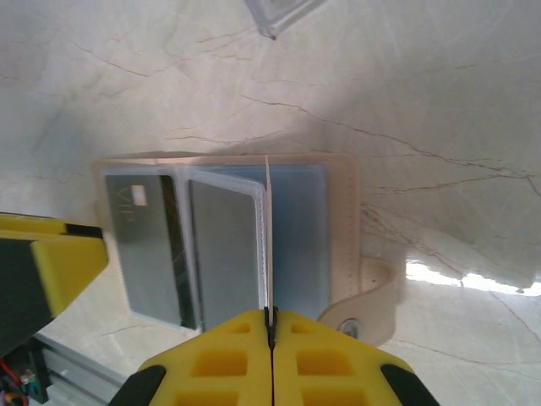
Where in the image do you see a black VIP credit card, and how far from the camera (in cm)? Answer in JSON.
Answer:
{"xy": [140, 244], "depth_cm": 18.5}

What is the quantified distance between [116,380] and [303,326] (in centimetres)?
24.8

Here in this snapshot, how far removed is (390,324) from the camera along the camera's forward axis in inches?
4.89

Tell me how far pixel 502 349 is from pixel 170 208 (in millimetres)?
148

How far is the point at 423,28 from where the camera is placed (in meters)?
0.103

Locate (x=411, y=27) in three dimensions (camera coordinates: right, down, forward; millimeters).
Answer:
(46, -56, 105)

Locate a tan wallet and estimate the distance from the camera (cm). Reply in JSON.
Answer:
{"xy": [342, 227], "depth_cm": 13.2}

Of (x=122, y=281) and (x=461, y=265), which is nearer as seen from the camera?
(x=461, y=265)

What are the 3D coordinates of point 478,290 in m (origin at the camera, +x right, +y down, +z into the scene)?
(0.074, 0.030, 0.114)

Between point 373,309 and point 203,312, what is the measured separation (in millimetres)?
90

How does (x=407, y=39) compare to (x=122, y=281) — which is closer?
(x=407, y=39)

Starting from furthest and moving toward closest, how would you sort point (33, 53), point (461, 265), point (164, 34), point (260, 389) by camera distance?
point (33, 53)
point (164, 34)
point (461, 265)
point (260, 389)

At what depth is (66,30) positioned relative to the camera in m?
0.186

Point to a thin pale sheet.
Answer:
(269, 227)

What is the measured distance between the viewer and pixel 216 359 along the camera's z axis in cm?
7.1

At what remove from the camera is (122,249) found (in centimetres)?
19.5

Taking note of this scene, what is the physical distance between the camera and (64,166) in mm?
221

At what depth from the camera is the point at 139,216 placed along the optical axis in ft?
0.588

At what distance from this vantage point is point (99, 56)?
178mm

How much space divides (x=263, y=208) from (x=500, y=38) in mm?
94
